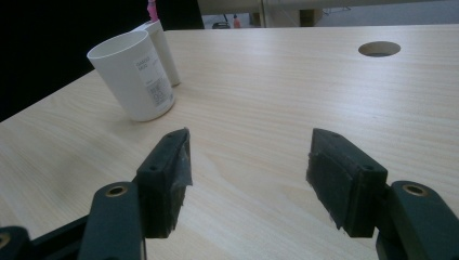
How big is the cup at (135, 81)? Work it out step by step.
Actual span ~ 11.5 cm
Edges: (114, 38), (154, 118)
Apparent span = sqrt((154 - 114)**2 + (118 - 38)**2) = 89 px
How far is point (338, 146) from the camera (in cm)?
8.2
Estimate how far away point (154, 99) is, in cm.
29.8
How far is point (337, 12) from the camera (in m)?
2.258
